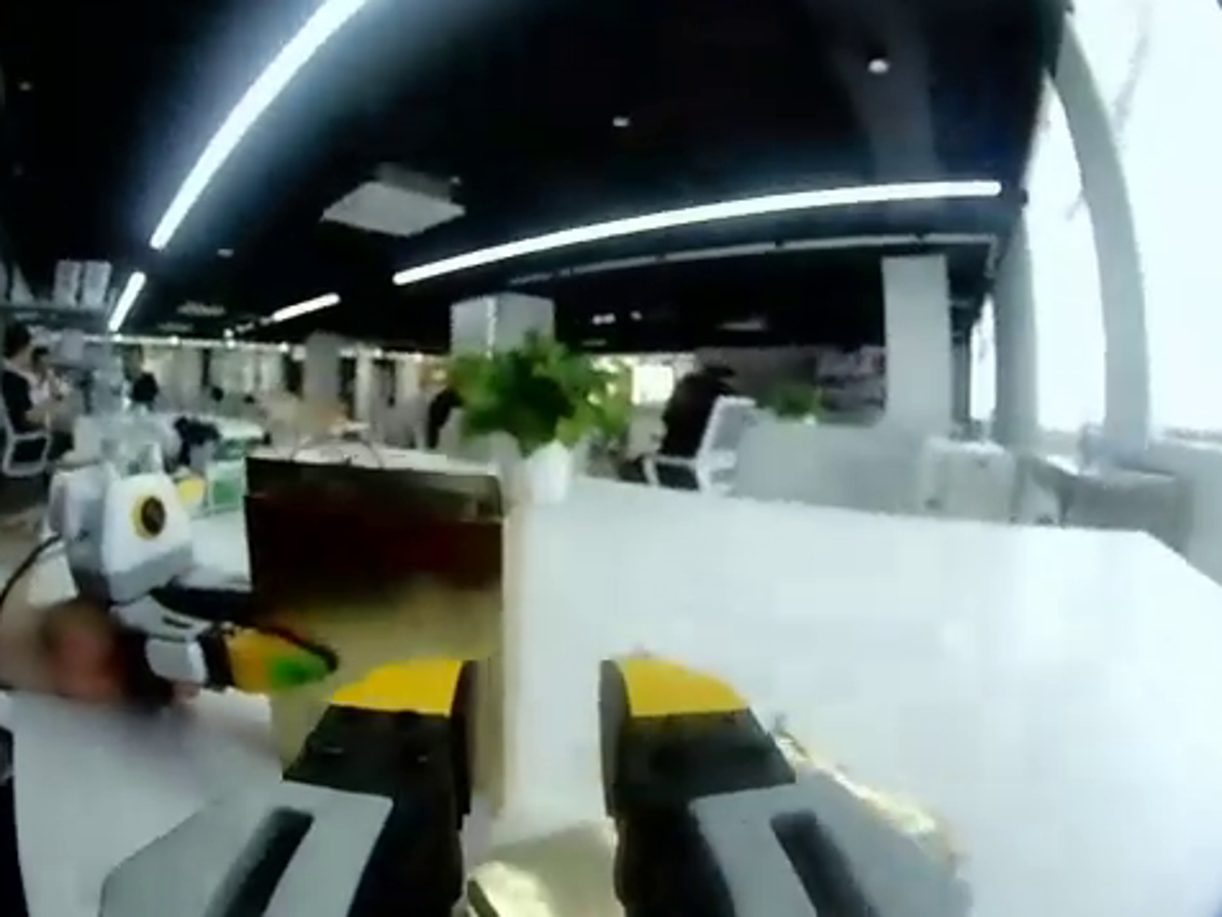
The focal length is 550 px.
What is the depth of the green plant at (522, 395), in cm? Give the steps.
True size ≈ 31.4 cm
Edge pixels: (464, 405), (626, 380)
Apparent size = √((626 - 464)² + (405 - 380)²) = 164 px
Distance from the camera = focal length × true size / apparent size = 550 × 31.4 / 164 = 105.3 cm
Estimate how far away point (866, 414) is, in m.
4.462
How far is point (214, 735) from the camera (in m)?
0.236
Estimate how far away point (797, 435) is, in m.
1.174
